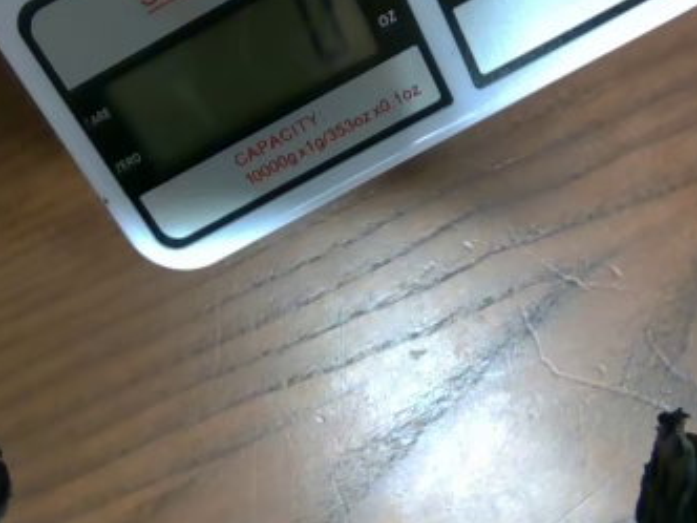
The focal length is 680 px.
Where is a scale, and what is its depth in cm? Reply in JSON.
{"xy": [265, 13], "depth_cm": 13.2}
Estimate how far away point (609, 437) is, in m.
0.178
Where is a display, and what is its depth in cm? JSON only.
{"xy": [219, 82], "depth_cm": 13.5}
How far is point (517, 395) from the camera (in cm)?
17.5
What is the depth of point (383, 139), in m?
0.142
